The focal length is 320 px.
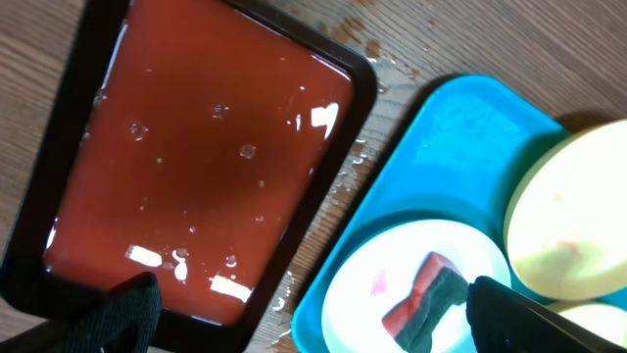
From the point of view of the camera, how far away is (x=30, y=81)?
0.744 feet

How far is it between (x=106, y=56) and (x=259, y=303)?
0.22 metres

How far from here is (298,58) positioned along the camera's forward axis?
0.793ft

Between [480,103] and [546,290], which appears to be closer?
[480,103]

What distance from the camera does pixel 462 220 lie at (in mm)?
304

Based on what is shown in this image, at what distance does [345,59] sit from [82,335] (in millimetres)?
212

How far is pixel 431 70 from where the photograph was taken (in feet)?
0.87

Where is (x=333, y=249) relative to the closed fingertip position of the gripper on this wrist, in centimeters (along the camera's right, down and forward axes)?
(1.8, 3.0, 18.9)

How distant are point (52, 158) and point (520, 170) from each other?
38.2 cm

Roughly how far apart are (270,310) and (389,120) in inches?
8.23

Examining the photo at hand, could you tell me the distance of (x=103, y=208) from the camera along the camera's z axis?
253 mm

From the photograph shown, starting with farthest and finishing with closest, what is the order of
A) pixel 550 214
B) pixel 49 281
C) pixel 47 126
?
pixel 550 214 → pixel 49 281 → pixel 47 126

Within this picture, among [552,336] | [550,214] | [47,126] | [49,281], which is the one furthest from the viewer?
[550,214]

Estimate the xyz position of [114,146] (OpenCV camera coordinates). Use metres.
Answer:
(-0.153, -0.024, 0.241)

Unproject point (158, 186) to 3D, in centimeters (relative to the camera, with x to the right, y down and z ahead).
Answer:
(-12.6, 0.7, 25.5)

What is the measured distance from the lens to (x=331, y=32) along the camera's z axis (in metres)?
0.25

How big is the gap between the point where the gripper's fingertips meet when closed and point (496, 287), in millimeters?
50

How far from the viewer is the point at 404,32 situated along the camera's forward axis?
0.830 ft

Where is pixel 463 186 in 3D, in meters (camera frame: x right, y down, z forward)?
(0.139, 0.009, 0.295)

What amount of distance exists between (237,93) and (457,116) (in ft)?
0.61

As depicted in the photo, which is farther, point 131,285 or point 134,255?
point 134,255

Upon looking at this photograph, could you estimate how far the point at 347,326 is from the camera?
31.9 cm

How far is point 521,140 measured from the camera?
0.29m

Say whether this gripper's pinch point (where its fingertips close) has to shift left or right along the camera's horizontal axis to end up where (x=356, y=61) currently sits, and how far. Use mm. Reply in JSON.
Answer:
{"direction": "right", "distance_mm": 30}

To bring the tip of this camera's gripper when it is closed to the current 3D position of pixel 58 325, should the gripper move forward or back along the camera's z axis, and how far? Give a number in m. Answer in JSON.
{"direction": "back", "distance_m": 0.033}

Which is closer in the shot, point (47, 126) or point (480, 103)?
point (47, 126)

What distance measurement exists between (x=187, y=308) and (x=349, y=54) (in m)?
0.26
